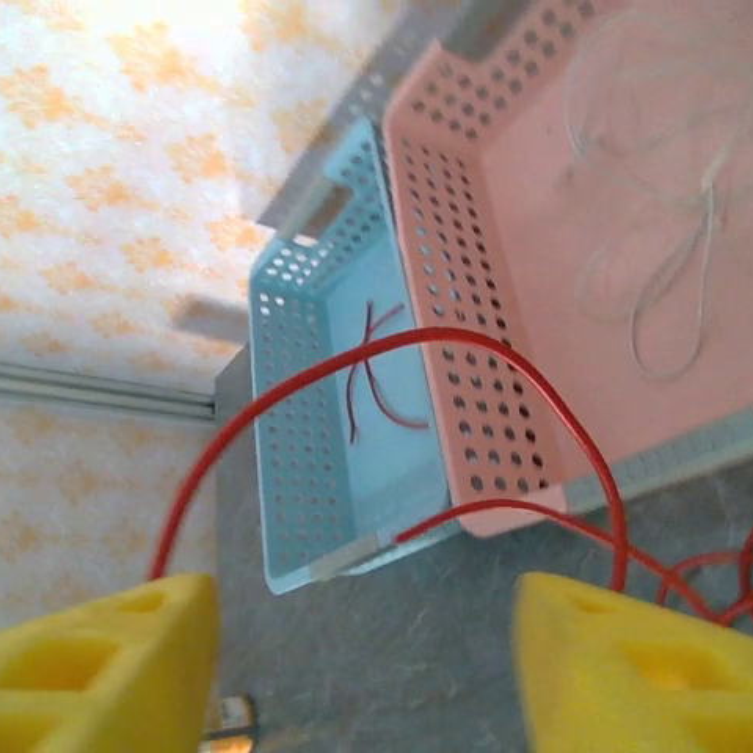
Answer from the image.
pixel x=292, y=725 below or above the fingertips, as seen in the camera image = below
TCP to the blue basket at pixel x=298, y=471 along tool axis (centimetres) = 34.7
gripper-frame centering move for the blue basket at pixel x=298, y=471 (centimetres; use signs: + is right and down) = -5.6, 22.0
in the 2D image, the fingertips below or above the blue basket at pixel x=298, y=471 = below
